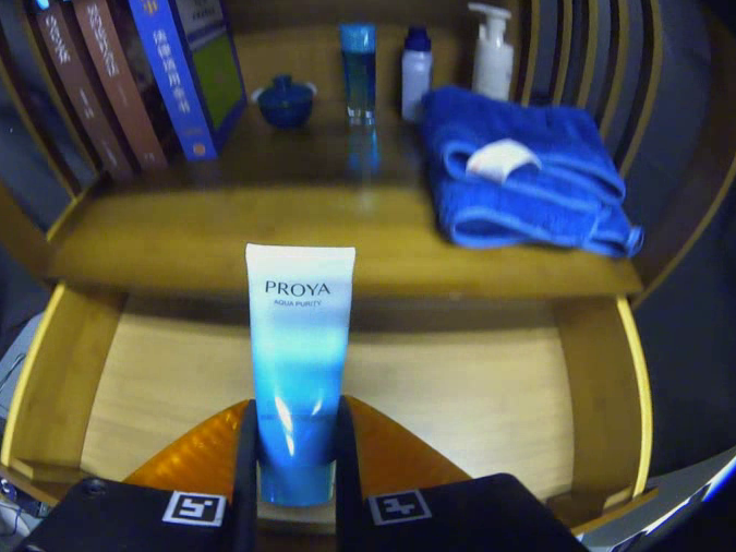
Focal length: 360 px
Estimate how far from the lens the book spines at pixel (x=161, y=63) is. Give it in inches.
8.9 inches

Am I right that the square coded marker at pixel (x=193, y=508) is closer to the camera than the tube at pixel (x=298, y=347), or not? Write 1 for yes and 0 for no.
1

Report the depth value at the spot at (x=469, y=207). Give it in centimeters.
22.4 centimeters

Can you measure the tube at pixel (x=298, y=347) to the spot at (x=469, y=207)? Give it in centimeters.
15.5 centimeters

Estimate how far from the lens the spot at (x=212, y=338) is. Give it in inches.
12.6 inches

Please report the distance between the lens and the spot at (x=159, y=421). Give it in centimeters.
26.6 centimeters

